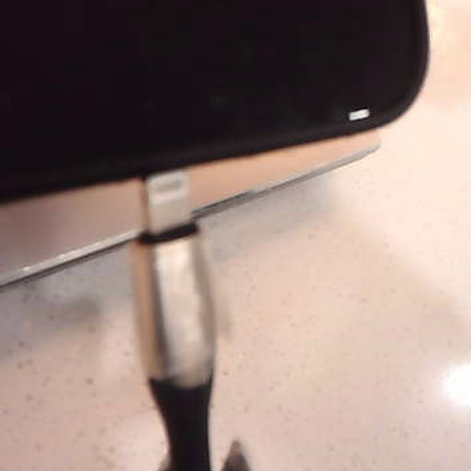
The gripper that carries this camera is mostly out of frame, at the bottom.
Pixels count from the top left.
fingertips to the phone seen at (111, 29) (centimeters; positive means left and down and forward) = (+1, -7, +0)
